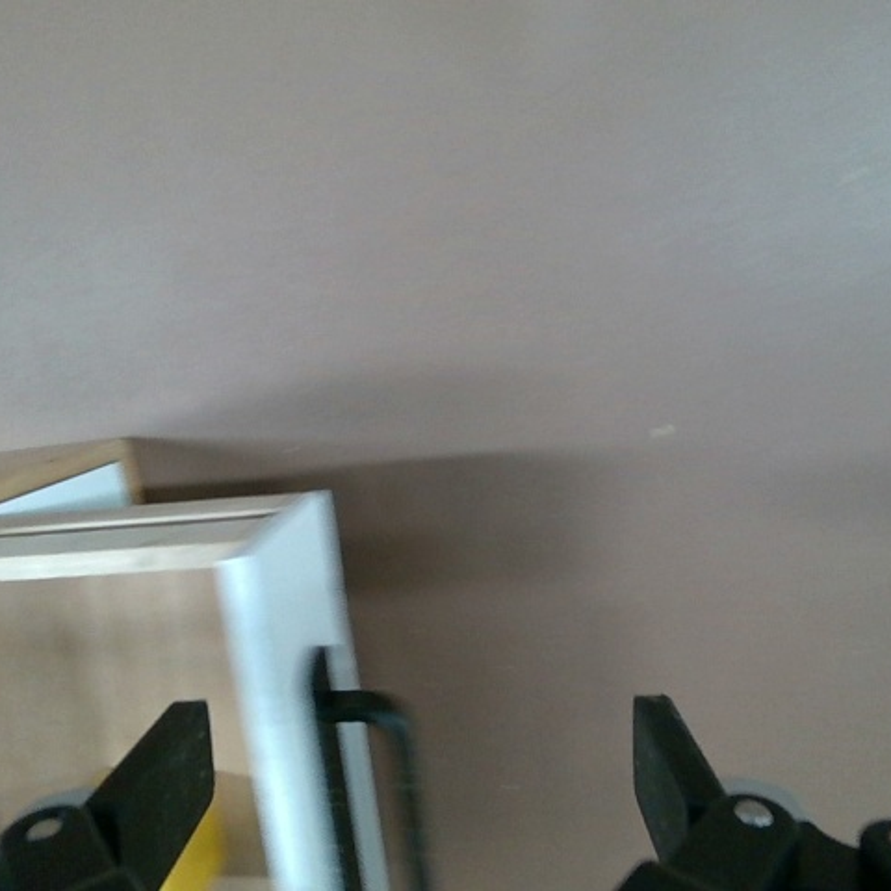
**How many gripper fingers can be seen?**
There are two gripper fingers.

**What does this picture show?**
A slightly blurry view past two black gripper fingers of an open, box-like wooden drawer or cabinet with a white front and a black handle, with a yellow object partly visible inside, against a plain pinkish-grey surface.

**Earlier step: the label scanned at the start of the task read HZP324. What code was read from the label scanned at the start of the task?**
HZP324

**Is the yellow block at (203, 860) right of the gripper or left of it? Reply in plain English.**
To grasp the yellow block at (203, 860), the jaws have to slide left.

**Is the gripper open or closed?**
It is open.

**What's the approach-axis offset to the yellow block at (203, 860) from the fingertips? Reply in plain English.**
Counting only the direction the gripper points, the yellow block at (203, 860) is ahead of the jaw tips by 0.142 m.

